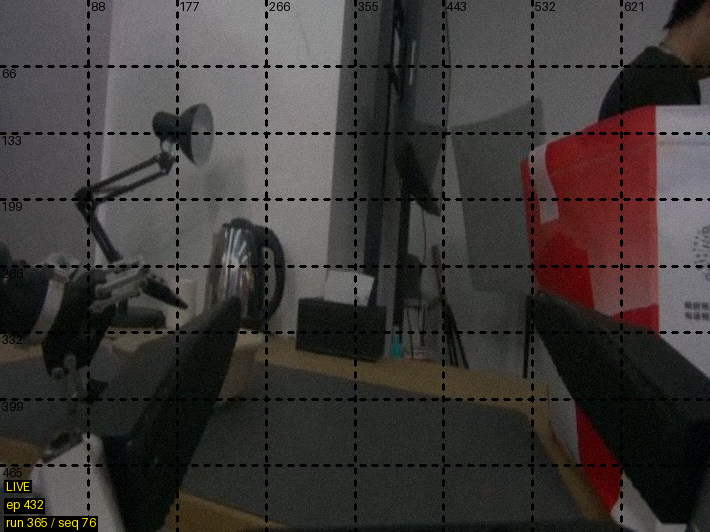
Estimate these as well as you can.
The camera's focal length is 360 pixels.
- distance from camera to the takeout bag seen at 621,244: 295mm
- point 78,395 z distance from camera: 401mm
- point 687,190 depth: 275mm
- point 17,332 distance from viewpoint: 368mm
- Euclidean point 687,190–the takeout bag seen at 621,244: 51mm
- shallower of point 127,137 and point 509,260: Point 127,137
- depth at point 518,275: 1725mm
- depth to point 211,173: 1071mm
